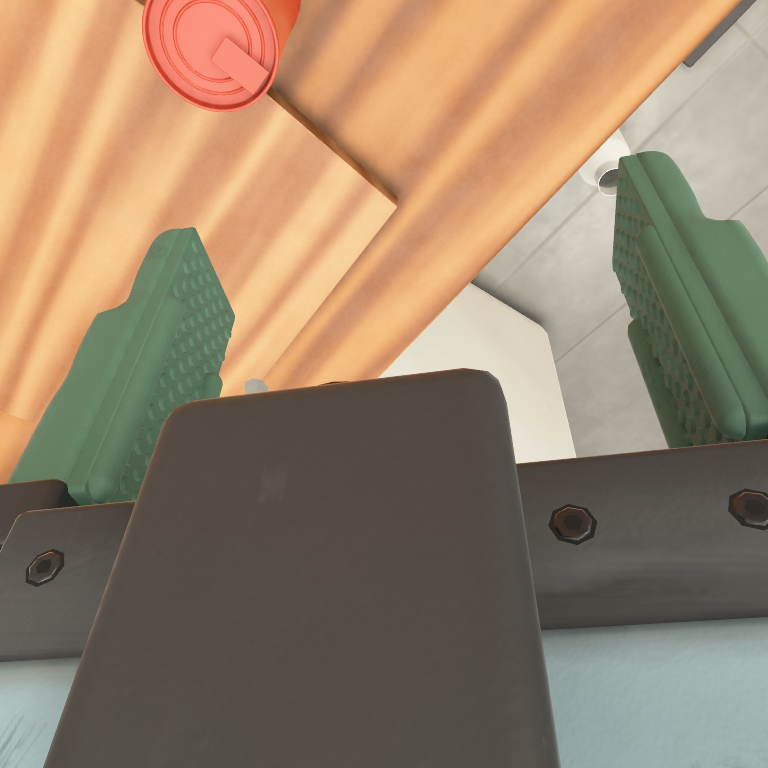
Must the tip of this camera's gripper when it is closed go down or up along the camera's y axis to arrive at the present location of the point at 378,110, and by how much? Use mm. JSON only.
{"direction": "up", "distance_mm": 137}

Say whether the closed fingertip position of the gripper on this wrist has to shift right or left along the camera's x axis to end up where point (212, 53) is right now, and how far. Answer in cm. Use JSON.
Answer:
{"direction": "left", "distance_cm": 8.5}

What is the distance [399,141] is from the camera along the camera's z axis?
1.374 ft

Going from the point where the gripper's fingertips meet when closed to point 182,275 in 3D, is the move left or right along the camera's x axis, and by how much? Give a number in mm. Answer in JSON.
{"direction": "left", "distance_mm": 49}

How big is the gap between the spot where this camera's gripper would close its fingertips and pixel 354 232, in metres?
0.306

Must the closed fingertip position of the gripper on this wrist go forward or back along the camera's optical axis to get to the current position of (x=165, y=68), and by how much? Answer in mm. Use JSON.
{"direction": "forward", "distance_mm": 153}

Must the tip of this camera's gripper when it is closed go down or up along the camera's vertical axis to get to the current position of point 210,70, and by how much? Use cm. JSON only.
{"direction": "up", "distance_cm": 11.5}

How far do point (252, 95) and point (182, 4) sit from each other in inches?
1.84

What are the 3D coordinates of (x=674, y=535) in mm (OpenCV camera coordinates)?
(29, 15, 65)

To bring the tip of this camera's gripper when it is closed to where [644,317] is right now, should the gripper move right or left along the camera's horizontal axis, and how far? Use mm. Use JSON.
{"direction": "right", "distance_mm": 47}

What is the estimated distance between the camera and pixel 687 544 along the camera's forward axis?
0.210 feet

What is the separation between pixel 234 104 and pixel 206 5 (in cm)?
4.4

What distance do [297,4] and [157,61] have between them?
0.095 metres

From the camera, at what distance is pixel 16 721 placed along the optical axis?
2.51 inches

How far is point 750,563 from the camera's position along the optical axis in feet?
0.202

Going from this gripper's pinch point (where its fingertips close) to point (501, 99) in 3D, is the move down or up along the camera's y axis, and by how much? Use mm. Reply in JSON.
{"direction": "up", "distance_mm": 141}

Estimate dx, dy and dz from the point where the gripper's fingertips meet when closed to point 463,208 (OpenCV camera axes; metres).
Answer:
(0.050, -0.088, 0.297)

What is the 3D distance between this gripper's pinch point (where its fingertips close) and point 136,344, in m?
0.066

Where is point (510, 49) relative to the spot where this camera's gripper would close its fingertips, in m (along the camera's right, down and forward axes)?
(0.068, -0.161, 0.224)

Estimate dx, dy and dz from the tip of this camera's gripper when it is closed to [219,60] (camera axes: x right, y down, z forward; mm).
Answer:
(-82, -117, 148)
